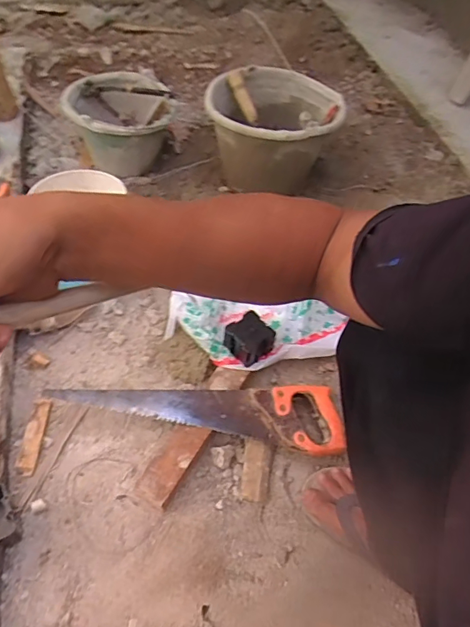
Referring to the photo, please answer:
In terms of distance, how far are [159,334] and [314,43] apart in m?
1.303

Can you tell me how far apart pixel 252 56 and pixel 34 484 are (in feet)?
5.435

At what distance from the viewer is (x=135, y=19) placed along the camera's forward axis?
1.903 m

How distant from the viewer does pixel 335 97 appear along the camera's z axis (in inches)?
43.44

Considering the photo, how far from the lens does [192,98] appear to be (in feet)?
4.793

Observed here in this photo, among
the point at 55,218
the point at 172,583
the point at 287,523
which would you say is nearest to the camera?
the point at 55,218

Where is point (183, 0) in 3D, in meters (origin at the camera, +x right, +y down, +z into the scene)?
(-0.223, -1.350, 2.050)

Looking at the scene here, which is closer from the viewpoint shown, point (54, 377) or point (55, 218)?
point (55, 218)

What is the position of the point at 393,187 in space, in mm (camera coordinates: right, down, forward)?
(375, -298, 1125)

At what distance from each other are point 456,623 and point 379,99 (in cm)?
130.0

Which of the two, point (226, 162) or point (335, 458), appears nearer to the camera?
point (335, 458)

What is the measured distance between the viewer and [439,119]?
1.161 m

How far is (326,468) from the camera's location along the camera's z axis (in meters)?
0.728

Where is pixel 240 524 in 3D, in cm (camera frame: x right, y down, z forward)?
(0.9, 30.4, 68.6)

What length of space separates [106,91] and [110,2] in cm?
127.8

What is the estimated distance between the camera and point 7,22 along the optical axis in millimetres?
1790

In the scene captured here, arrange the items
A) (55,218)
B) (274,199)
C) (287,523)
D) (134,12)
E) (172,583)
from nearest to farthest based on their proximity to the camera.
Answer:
(55,218), (274,199), (172,583), (287,523), (134,12)

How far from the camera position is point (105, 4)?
2063 mm

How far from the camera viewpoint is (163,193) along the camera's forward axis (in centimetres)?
113.7

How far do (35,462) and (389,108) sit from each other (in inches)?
47.48

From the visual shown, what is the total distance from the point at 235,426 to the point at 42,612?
34.5 centimetres

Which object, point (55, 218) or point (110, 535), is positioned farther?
point (110, 535)

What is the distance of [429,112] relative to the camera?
1181mm
